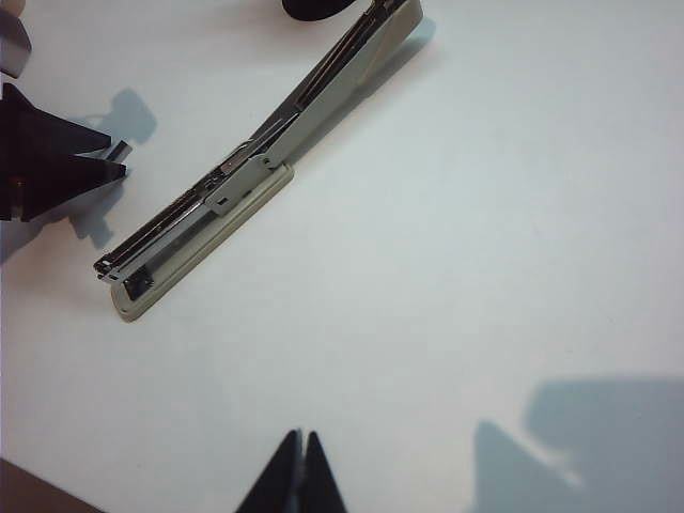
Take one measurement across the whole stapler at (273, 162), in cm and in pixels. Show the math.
Real size ≈ 3.9 cm
Opposite edges: (250, 137), (290, 180)
Size in pixels = √((290 − 250)² + (180 − 137)²) = 59 px
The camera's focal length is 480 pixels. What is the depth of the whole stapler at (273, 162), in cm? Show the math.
Distance from the camera = focal length × real size ÷ size in pixels = 480 × 3.9 ÷ 59 = 31.7 cm
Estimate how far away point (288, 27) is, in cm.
40.7
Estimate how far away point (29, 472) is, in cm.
33.3
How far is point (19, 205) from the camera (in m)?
0.35
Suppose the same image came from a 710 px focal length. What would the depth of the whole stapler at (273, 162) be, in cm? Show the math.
Distance from the camera = focal length × real size ÷ size in pixels = 710 × 3.9 ÷ 59 = 46.9 cm
